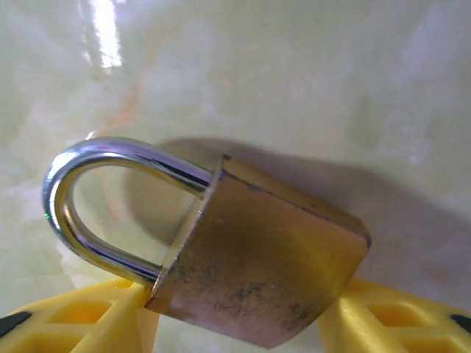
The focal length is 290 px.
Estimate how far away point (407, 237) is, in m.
0.079
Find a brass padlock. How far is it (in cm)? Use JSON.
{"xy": [262, 255], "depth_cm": 6.2}
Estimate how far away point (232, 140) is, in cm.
6.7
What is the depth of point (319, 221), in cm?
5.9
